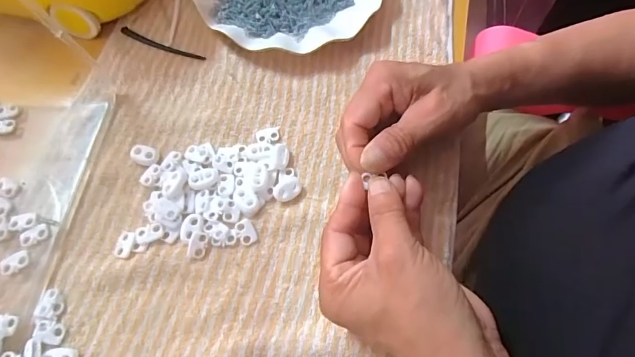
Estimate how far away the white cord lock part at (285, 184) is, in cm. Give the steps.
Opposite edges: (287, 169), (287, 203)
Actual size ≈ 2.7 cm
Size in pixels = 203 − 169 = 34 px
Focal length ≈ 430 px
Distance from the camera = focal length × actual size ÷ size in pixels = 430 × 2.7 ÷ 34 = 34.1 cm
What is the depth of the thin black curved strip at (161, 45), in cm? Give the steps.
Opposite edges: (120, 28), (202, 61)
Actual size ≈ 8.2 cm
Size in pixels = √((202 − 120)² + (61 − 28)²) = 88 px
Distance from the camera = focal length × actual size ÷ size in pixels = 430 × 8.2 ÷ 88 = 40.1 cm
